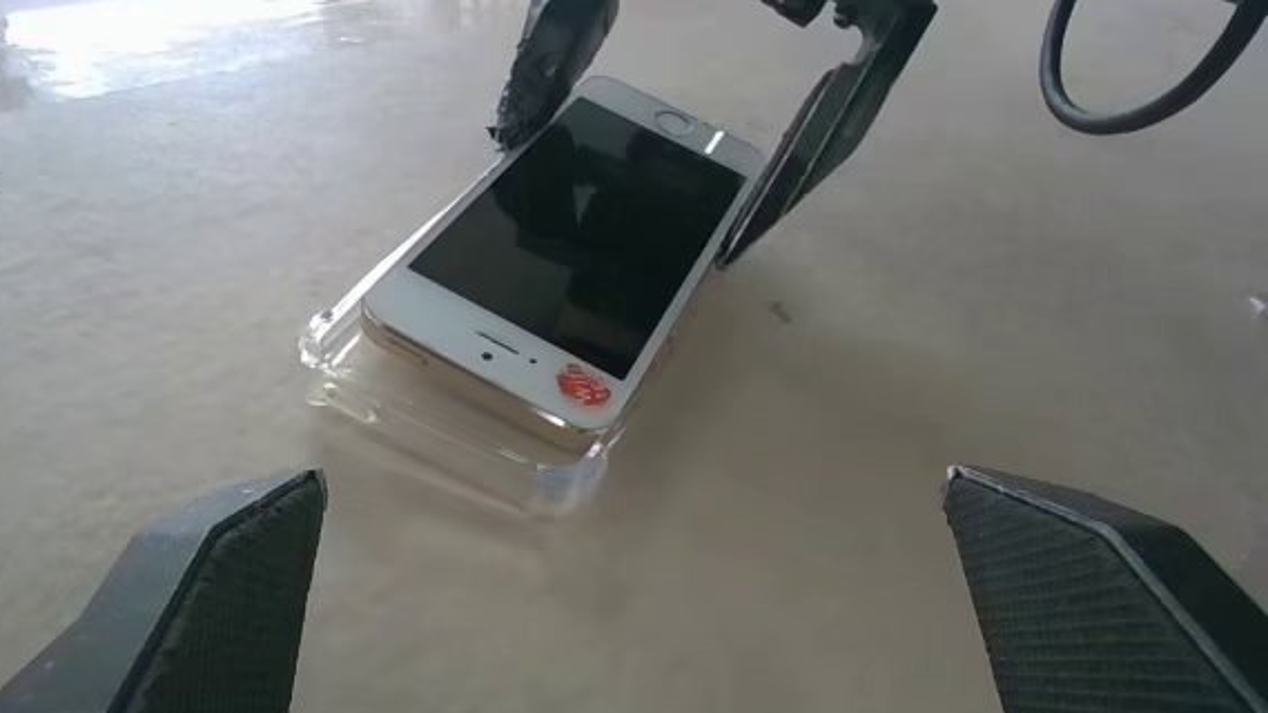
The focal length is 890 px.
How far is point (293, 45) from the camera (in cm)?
26.2
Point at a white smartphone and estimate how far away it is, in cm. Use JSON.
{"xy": [493, 288], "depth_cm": 18.1}
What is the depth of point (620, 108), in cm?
24.0
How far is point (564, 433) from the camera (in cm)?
16.4
